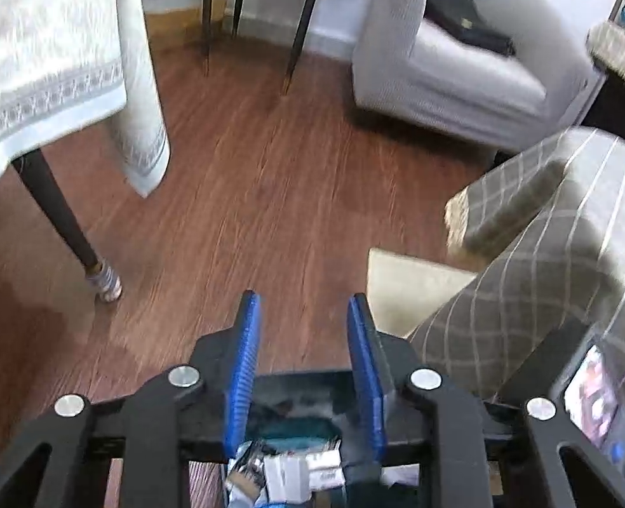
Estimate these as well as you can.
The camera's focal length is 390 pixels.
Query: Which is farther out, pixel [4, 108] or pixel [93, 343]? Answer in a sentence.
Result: Between pixel [4, 108] and pixel [93, 343], the more distant from the lens is pixel [93, 343].
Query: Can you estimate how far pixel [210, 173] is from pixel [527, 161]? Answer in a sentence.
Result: distance from pixel [527, 161] to pixel [210, 173] is roughly 74.6 cm
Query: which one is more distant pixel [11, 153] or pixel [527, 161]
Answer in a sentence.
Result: When pixel [11, 153] and pixel [527, 161] are compared by camera distance, the farther is pixel [527, 161].
